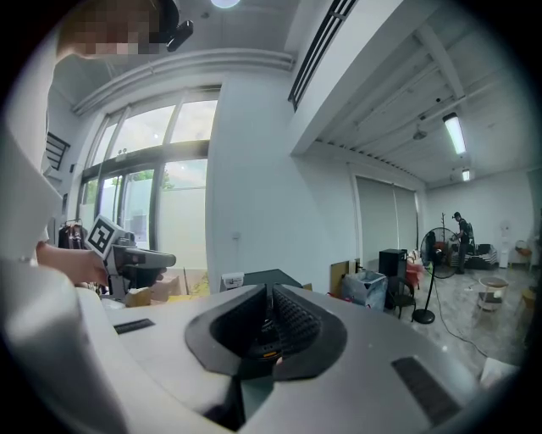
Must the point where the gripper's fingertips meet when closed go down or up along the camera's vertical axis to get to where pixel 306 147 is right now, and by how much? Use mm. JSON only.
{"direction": "up", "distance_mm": 1070}

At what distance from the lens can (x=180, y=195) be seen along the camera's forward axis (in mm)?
1760

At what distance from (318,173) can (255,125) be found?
128.8 cm

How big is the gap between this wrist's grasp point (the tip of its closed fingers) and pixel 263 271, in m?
1.300

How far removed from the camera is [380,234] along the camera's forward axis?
2.431 metres

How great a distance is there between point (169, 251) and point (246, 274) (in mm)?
1380

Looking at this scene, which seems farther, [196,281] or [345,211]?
[345,211]

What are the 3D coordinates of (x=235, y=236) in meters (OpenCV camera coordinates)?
(-0.459, 0.227, 1.578)

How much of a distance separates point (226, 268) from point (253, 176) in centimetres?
126.5

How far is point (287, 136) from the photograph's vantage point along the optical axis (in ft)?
6.039

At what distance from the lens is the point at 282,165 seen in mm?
1806

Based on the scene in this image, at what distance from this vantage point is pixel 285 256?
1.690 metres

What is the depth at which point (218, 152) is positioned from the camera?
1625 millimetres

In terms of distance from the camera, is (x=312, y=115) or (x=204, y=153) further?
(x=204, y=153)

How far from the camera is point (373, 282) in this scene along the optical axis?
1.349 m

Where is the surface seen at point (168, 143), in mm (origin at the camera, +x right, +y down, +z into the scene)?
(-1867, -1367, 1740)

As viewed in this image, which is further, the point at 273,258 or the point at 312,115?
the point at 273,258

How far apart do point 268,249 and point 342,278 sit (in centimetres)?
134.8

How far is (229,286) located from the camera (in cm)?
90.5

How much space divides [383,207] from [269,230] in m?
2.899

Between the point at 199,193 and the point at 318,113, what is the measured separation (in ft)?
6.266

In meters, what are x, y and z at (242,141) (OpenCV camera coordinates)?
(-0.440, -1.167, 1.714)

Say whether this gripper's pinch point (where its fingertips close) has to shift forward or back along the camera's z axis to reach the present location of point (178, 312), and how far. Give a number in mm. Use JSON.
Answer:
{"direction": "back", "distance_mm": 51}

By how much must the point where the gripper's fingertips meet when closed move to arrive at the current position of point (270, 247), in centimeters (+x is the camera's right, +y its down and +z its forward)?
(-1.2, 32.8, 155.0)

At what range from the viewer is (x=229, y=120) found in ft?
5.588
